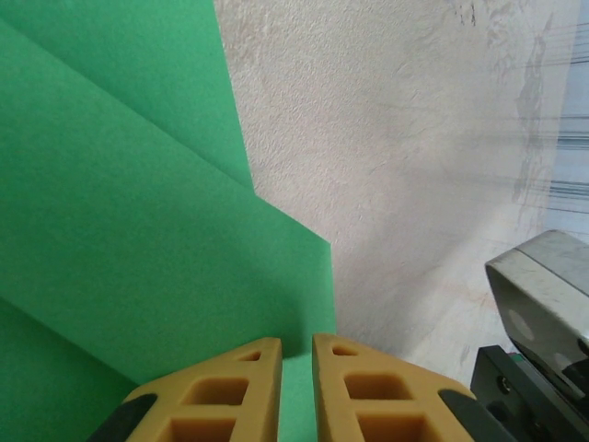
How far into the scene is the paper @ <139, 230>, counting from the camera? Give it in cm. I'd say 6.7 centimetres.
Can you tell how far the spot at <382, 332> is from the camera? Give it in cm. Somewhere near 17.5 centimetres.
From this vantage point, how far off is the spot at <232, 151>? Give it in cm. I'd say 8.8 centimetres.
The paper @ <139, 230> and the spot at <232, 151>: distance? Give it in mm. It's about 31 millimetres.
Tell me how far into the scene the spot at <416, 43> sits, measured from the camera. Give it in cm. It's about 15.1 centimetres away.
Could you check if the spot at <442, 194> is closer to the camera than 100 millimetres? No.
